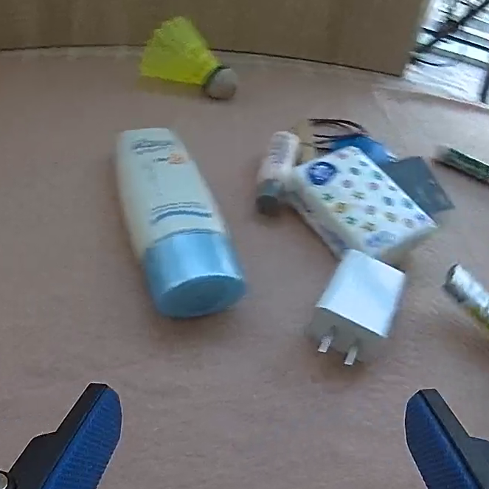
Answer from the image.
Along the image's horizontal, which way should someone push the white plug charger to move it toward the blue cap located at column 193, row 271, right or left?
left
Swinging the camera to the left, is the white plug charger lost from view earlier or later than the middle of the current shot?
earlier
